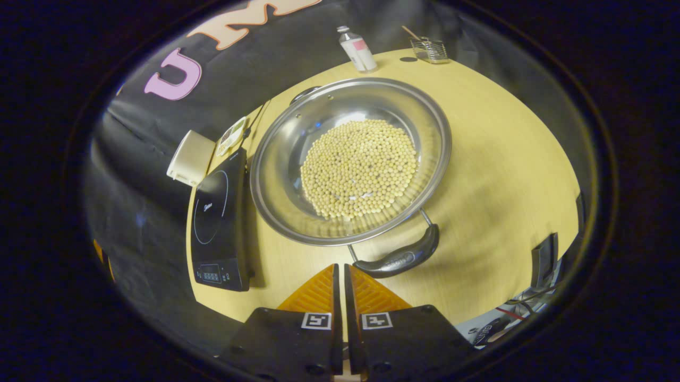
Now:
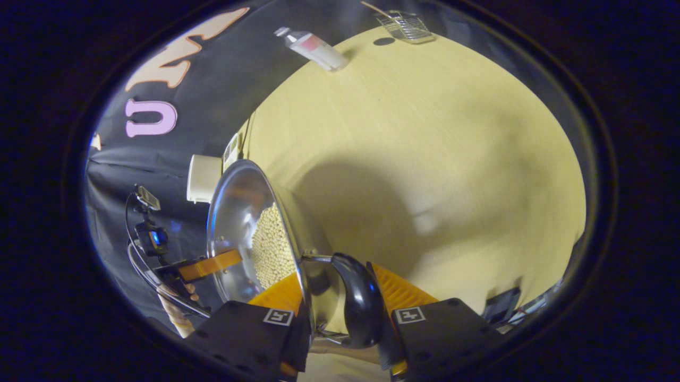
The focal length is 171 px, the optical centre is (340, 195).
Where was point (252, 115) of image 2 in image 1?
[267, 102]
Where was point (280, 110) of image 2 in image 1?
hidden
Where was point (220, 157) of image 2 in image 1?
[214, 140]
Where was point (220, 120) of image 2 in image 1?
[233, 100]
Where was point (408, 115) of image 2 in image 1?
hidden
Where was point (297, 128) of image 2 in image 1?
hidden
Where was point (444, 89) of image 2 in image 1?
[455, 92]
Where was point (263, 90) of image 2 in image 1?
[287, 81]
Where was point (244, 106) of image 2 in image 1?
[262, 92]
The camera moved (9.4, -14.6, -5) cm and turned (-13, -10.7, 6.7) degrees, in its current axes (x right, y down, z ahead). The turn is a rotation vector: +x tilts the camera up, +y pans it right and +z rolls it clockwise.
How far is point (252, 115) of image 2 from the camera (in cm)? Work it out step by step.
Same point in image 1: (267, 102)
Lens distortion: too large to triangulate
Depth ≈ 55.3 cm
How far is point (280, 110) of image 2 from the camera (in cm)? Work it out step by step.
Same point in image 1: hidden, so can't triangulate
Depth ≈ 42.6 cm
